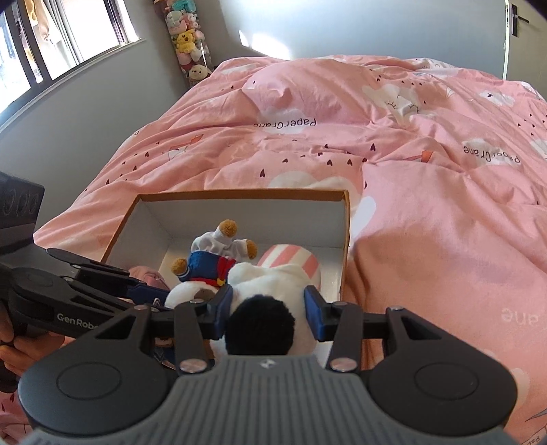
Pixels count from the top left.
Need depth of the pink duvet at column 427, row 205 from the camera. [millimeters] No need to be exact.
266
distance camera the spot at column 428, row 183
[millimeters] No need to be exact.
286
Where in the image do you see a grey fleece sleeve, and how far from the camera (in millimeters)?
no grey fleece sleeve in view
For this image, determine the depth of the spot at column 119, row 363. [millimeters] No need to be exact.
51
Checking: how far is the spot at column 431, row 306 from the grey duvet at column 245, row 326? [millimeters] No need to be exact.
not found
